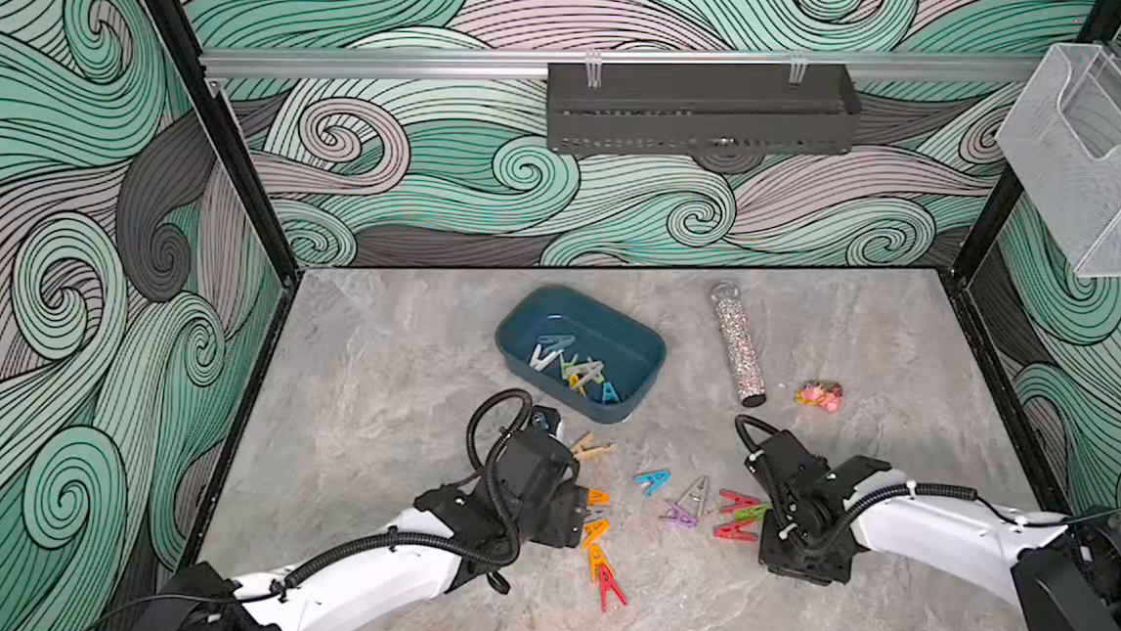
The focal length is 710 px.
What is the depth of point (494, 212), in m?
1.192
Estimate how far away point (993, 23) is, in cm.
94.3
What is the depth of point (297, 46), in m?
0.966
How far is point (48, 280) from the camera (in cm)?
73.6
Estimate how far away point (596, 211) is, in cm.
118.3
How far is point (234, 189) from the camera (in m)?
1.104
